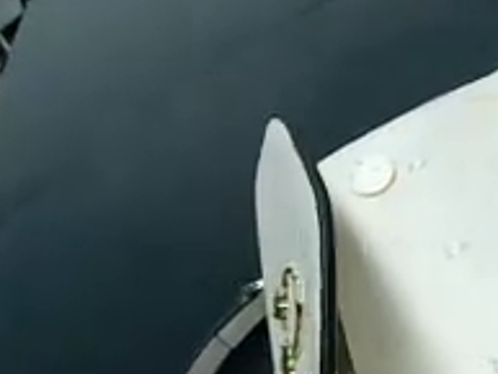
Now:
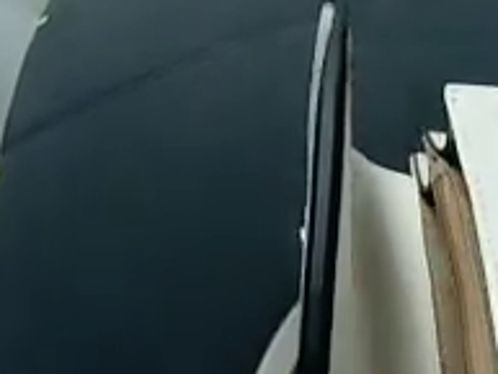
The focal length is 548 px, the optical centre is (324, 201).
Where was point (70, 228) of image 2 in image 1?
[25, 310]
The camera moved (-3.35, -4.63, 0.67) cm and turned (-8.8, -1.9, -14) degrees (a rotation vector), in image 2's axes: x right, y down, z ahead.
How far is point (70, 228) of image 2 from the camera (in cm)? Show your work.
Same point in image 1: (25, 310)
Lens distortion: too large to triangulate
Estimated depth ≈ 34.6 cm
